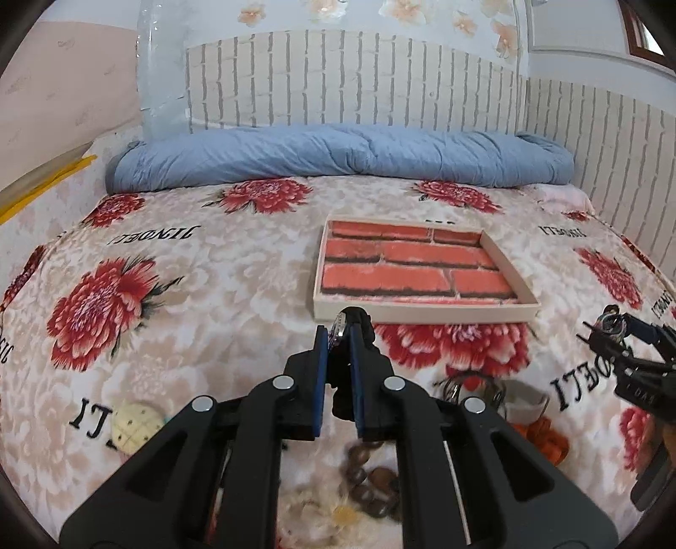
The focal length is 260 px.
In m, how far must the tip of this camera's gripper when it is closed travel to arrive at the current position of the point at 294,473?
0.149

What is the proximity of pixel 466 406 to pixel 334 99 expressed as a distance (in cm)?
126.1

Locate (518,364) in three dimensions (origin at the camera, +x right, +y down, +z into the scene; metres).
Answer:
(0.231, 0.122, 0.260)

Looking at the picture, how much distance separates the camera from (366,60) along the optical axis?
90.8cm

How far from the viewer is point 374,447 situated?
189 mm

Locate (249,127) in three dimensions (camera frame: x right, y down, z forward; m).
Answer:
(-0.383, -0.614, 0.970)

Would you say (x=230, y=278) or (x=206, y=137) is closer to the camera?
(x=230, y=278)

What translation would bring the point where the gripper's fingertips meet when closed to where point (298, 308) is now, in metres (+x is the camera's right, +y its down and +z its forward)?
(-0.050, 0.015, 0.202)

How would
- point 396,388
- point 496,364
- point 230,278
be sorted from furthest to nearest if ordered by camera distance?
1. point 230,278
2. point 496,364
3. point 396,388

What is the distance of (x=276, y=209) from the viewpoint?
0.591 metres

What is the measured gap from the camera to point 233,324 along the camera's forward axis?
0.301m

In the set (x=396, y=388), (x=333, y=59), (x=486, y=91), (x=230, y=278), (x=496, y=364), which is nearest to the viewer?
(x=396, y=388)

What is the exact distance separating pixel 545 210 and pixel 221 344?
1.067 meters

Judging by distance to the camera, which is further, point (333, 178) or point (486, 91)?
point (486, 91)

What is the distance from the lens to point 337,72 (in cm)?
93.9

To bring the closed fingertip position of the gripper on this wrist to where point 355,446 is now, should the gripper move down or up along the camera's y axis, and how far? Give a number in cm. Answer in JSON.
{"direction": "down", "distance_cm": 11.7}

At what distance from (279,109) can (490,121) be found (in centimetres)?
112.7

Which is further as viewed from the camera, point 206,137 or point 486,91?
point 486,91

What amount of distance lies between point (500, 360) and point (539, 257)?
0.339 m

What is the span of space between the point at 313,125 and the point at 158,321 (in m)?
0.932

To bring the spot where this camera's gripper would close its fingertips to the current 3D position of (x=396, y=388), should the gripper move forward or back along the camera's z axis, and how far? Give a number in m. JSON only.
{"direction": "back", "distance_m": 0.061}

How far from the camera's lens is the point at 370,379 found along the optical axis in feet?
0.251

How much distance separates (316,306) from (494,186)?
0.920m

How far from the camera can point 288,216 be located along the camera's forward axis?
1.831 ft

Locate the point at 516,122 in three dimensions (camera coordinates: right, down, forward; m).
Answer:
(1.054, -0.866, 1.092)

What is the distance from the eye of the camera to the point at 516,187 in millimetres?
876

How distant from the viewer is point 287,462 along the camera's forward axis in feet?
0.587
